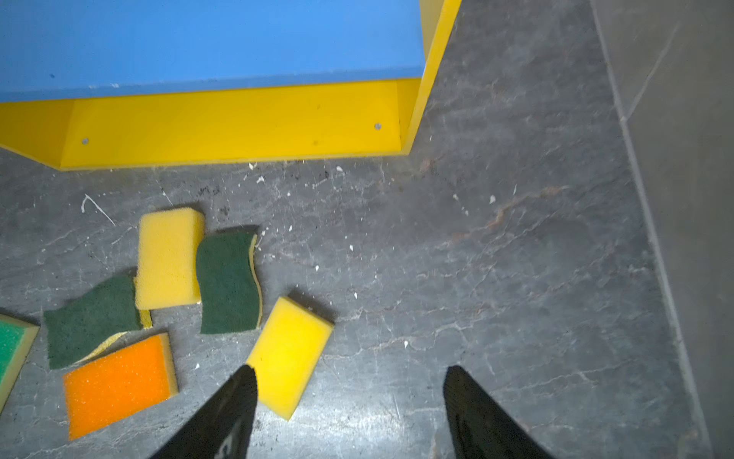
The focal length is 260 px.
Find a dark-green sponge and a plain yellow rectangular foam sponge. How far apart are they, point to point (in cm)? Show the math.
Dark-green sponge: pixel (225, 266), depth ≈ 31.2 cm
Plain yellow rectangular foam sponge: pixel (291, 341), depth ≈ 28.6 cm
Gap in the image plane ≈ 11.3 cm
Depth gap = 31.2 - 28.6 = 2.6 cm
Straight-line distance = √(gap in the image plane² + depth gap²) = √(11.3² + 2.6²) = 11.6 cm
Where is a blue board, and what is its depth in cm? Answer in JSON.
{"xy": [77, 48], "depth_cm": 24.2}
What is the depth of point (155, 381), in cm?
29.4
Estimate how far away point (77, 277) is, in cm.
34.5
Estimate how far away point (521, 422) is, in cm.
28.5
